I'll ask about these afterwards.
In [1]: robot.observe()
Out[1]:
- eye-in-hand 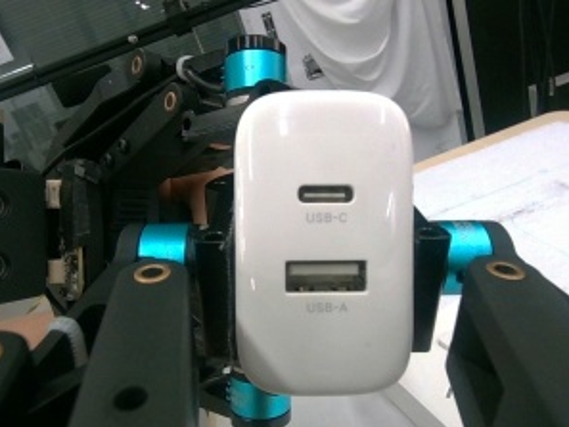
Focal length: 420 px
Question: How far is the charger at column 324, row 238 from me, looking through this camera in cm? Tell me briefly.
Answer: Measured from the camera, the charger at column 324, row 238 is 8 centimetres away.

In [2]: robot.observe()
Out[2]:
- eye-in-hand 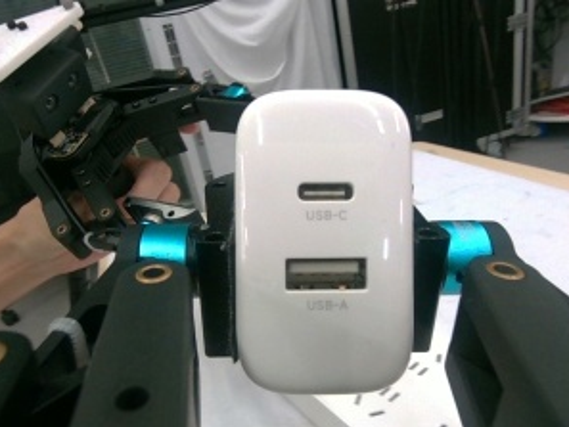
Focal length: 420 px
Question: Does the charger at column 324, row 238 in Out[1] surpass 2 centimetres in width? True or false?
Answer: true

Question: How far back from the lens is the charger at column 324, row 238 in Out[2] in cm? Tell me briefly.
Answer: The camera is separated from the charger at column 324, row 238 in Out[2] by 8 centimetres.

